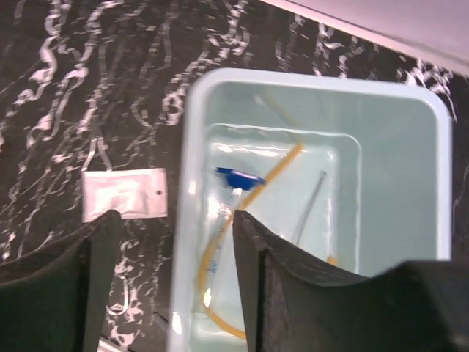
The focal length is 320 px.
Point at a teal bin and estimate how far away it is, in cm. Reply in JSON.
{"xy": [368, 127], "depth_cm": 31.6}
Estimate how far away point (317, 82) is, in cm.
25.6
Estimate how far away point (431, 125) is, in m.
0.258
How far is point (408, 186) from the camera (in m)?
0.282
